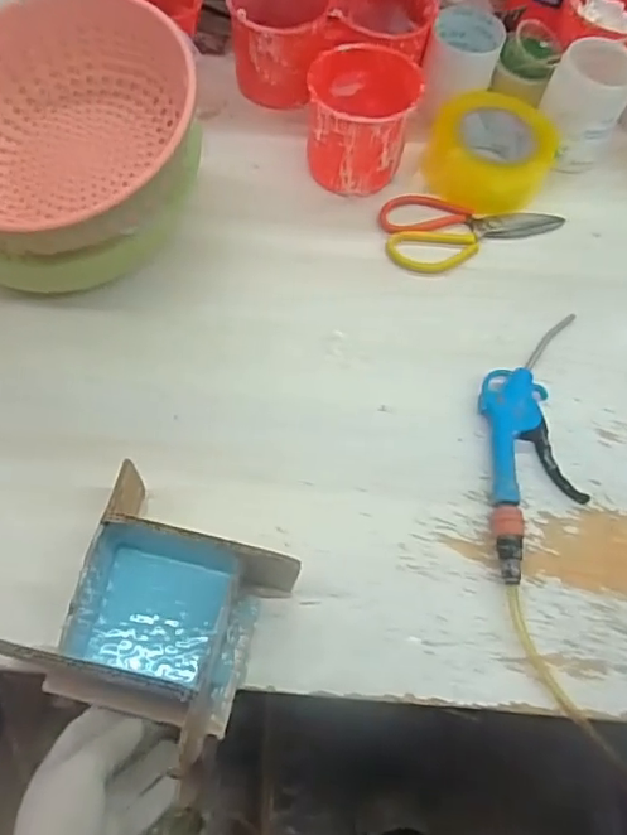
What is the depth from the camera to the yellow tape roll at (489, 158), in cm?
78.4
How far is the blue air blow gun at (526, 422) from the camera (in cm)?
64.2
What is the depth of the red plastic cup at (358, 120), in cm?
75.7
